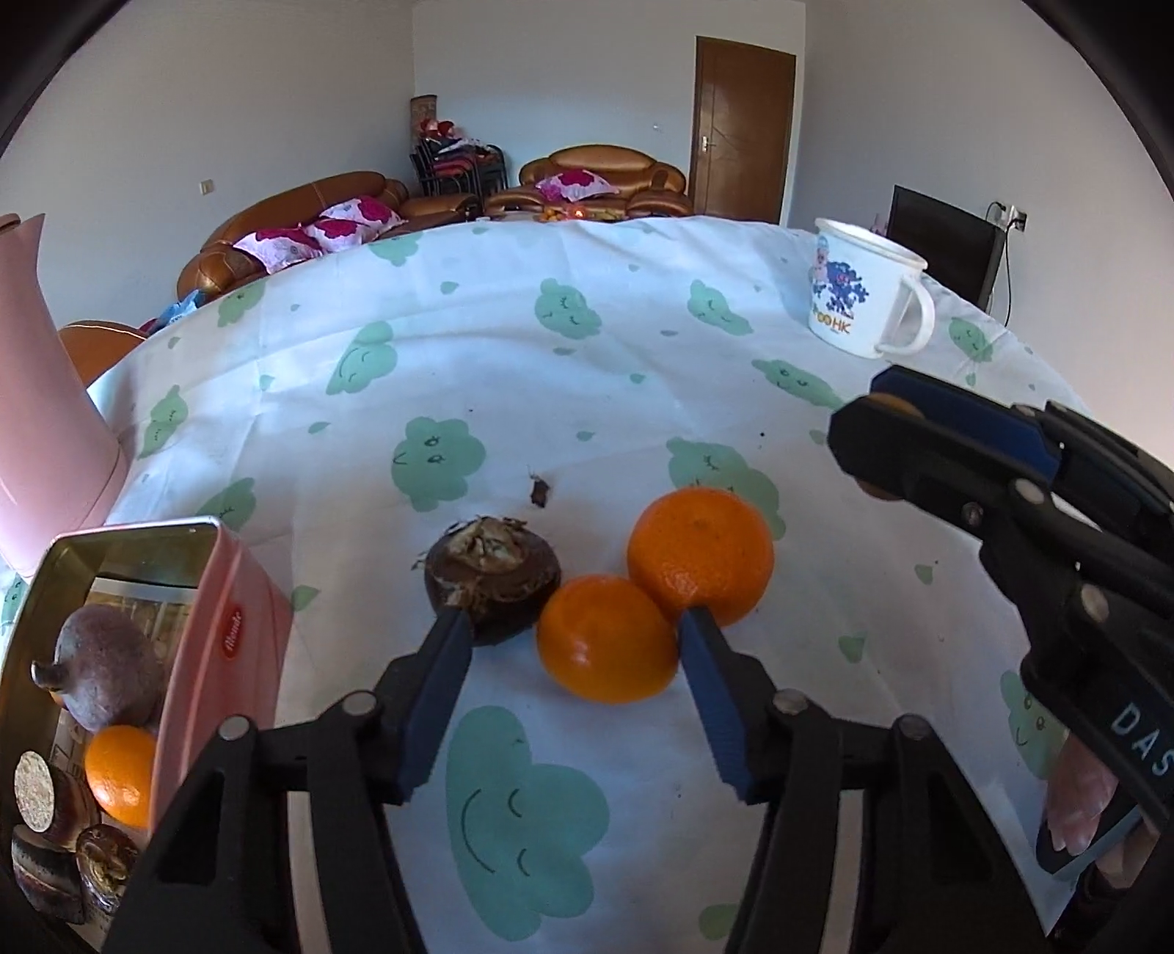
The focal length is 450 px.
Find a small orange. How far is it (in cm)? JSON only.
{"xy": [604, 637], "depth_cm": 11.1}
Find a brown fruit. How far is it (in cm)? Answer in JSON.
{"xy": [495, 579], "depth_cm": 12.8}
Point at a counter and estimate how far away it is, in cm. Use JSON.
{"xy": [513, 382], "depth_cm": 24.2}
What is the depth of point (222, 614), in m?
0.100
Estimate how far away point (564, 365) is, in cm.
25.0
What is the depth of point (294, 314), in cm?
26.0
